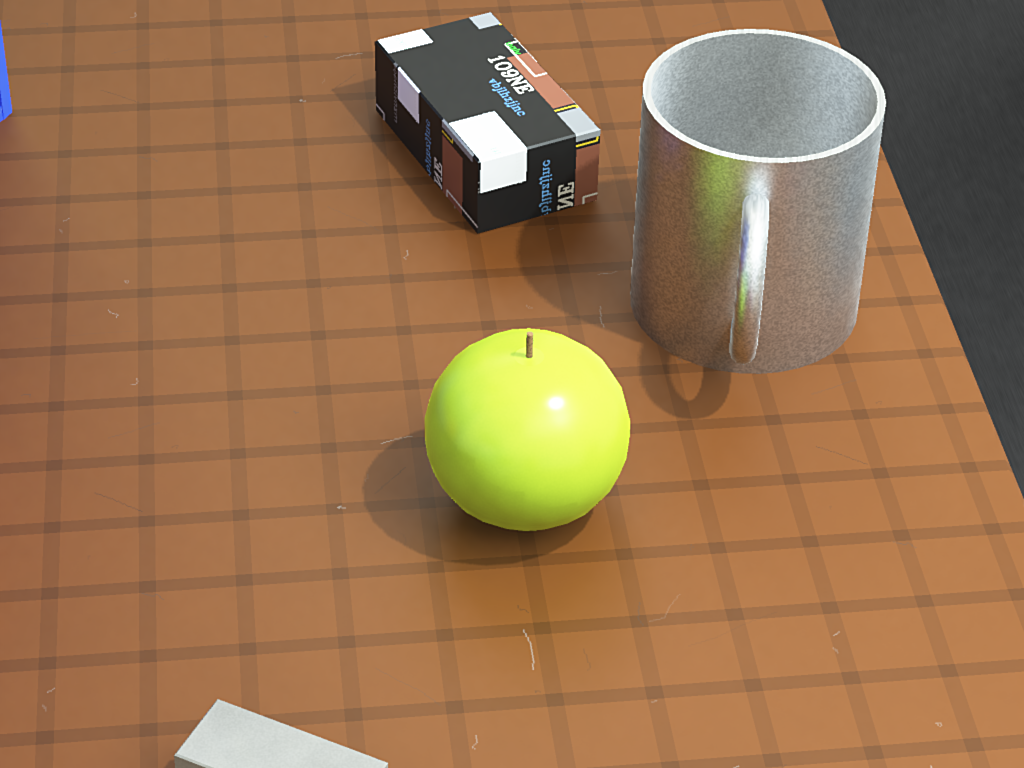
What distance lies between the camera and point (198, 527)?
90.4 centimetres

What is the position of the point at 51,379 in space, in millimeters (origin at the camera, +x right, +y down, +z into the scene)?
(-177, -2, 966)

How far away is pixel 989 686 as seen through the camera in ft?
2.79

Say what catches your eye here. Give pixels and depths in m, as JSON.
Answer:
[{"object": "box", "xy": [486, 122], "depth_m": 1.041}]

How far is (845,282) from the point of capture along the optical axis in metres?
0.97

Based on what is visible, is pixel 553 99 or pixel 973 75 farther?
pixel 973 75

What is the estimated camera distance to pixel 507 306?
3.303 feet

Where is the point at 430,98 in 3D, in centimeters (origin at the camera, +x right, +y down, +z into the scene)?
(-3.4, -12.0, 105.4)

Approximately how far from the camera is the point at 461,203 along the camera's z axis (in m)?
1.05

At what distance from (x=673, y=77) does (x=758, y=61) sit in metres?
0.04

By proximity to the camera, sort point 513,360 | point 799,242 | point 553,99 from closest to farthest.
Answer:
point 513,360, point 799,242, point 553,99

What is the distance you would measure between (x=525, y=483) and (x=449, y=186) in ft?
0.74

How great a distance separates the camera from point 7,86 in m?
1.10

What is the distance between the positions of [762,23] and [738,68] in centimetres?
19.2

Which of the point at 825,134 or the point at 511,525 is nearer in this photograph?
the point at 511,525

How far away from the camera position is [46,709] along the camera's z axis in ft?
2.74

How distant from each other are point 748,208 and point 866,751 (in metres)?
0.21

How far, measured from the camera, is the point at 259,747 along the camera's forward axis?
78.7cm
